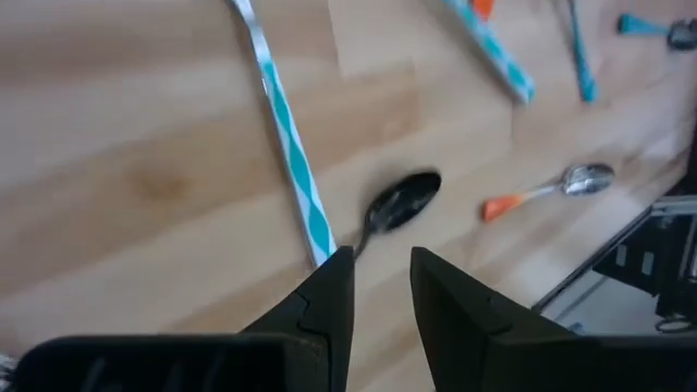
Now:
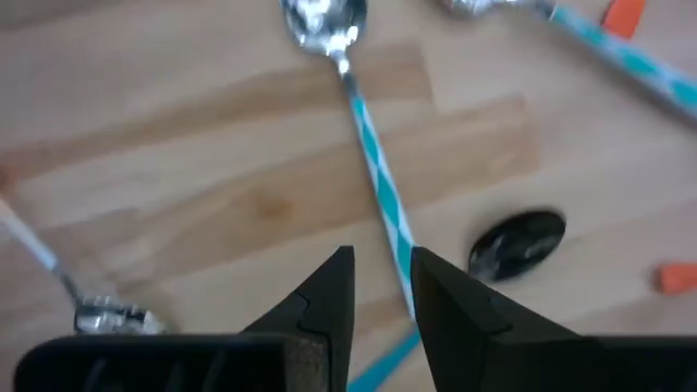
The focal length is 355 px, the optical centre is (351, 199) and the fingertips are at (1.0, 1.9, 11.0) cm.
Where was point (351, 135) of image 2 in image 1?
[254, 96]
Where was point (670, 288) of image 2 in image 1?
[488, 216]
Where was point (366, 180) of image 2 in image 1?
[274, 149]
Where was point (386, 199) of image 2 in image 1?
[298, 170]
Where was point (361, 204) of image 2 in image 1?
[267, 174]
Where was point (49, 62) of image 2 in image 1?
out of view
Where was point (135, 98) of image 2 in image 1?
out of view
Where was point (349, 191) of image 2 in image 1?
[254, 160]
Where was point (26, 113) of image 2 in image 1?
out of view
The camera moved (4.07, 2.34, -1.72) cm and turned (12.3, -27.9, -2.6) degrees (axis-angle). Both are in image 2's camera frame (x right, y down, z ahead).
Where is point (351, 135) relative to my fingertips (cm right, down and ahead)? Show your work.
Same point in image 1: (254, 96)
Lens distortion: small
Without the rotation = (254, 96) rotated by (-12.3, 27.9, 2.6) degrees = (434, 177)
Parallax in x = 434 − 351 = 83 px
Pixels from centre = 434 − 351 = 83 px
Depth = (focal length × move right − pixels from centre × move ahead) ÷ parallax = (355 × 4.07 − 83 × (-1.72)) ÷ 83 = (1444.85 − (-142.76)) ÷ 83 = 1587.61 ÷ 83 = 19.1 cm
Right of the camera = (x − centre x) × depth ÷ focal length = (351 − 351) × 19.1 ÷ 355 = 0.0 cm
Down from the camera = (y − centre y) × depth ÷ focal length = (135 − 199) × 19.1 ÷ 355 = -3.4 cm
Offset = (right, down, depth) − fingertips = (0.0, -3.4, 19.1) − (1.0, 1.9, 11.0) = (-1.0, -5.3, 8.1) cm
Between the fingers? no
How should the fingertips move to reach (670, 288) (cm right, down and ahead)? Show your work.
Same point in image 1: (488, 216)
Lens distortion: small
Without the rotation = (488, 216) rotated by (-12.3, 27.9, 2.6) degrees = (772, 336)
Parallax in x = 772 − 670 = 102 px
Pixels from centre = 772 − 351 = 421 px
Depth = (focal length × move right − pixels from centre × move ahead) ÷ parallax = (355 × 4.07 − 421 × (-1.72)) ÷ 102 = (1444.85 − (-724.12)) ÷ 102 = 2168.97 ÷ 102 = 21.3 cm
Right of the camera ≈ 19.4 cm
Down from the camera ≈ 5.4 cm
Offset = (right, down, depth) − fingertips = (19.4, 5.4, 21.3) − (1.0, 1.9, 11.0) = (18.4, 3.5, 10.3) cm
Between the fingers? no
